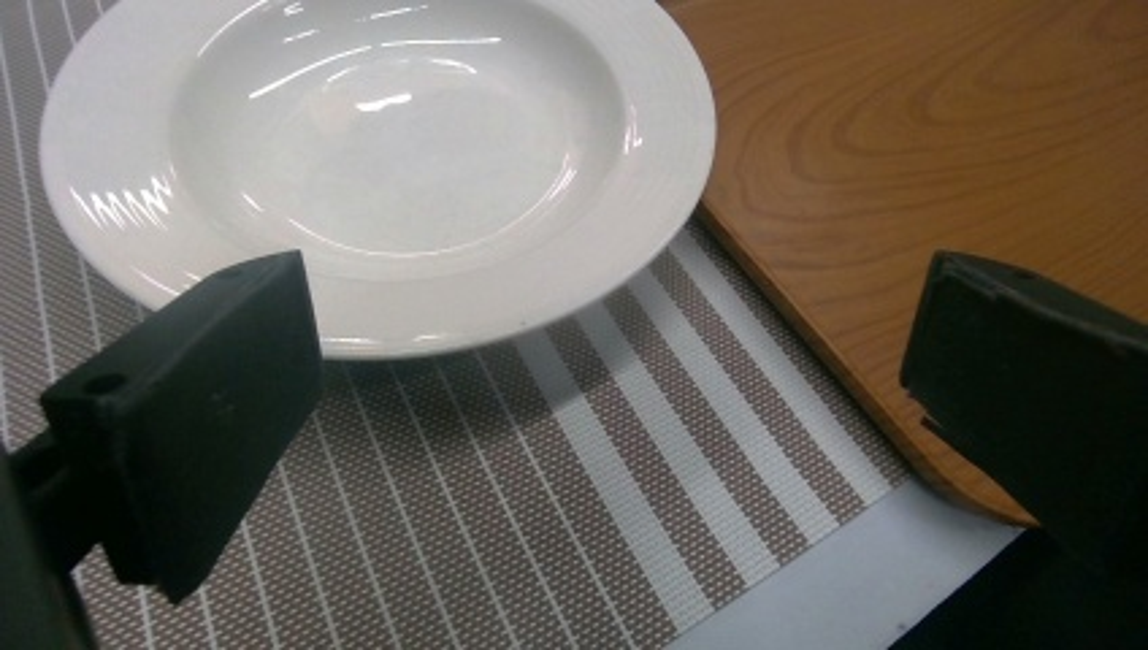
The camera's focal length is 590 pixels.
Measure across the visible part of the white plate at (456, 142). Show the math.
Physical size ≈ 19.0 cm
Opposite edges: (47, 178), (702, 178)
Size in the image = 702 - 47 = 655 px
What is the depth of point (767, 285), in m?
0.199
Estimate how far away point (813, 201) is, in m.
0.227
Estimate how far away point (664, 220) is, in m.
0.176
